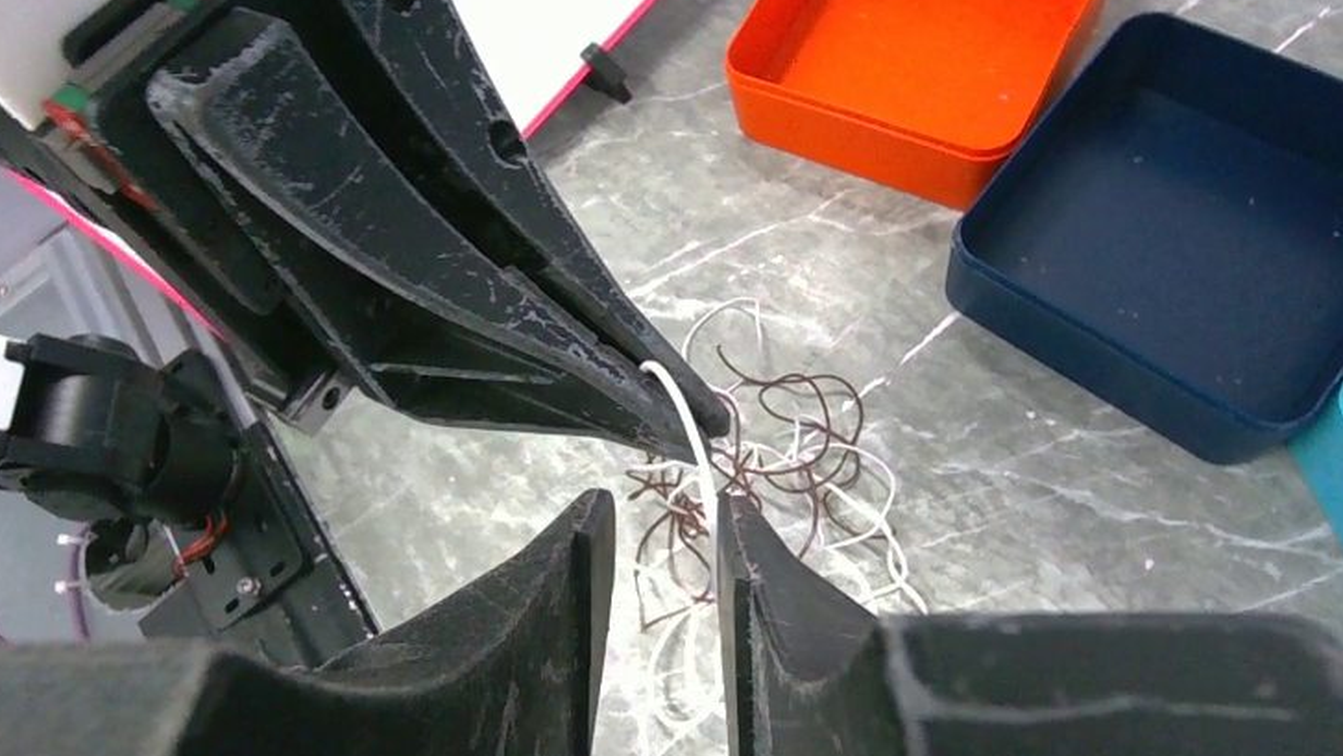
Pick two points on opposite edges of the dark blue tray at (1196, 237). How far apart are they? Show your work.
Real span ≈ 19.6 cm
Edges: (1100, 395), (1301, 65)
Span in the image = √((1301 - 1100)² + (395 - 65)²) = 386 px
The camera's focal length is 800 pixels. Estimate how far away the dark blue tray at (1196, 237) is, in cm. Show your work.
Distance from the camera = focal length · real span / span in the image = 800 · 19.6 / 386 = 40.6 cm
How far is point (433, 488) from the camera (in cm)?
49.4
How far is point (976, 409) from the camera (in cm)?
43.9
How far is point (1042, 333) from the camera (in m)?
0.41
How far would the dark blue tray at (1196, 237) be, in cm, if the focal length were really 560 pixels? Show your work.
Distance from the camera = focal length · real span / span in the image = 560 · 19.6 / 386 = 28.4 cm
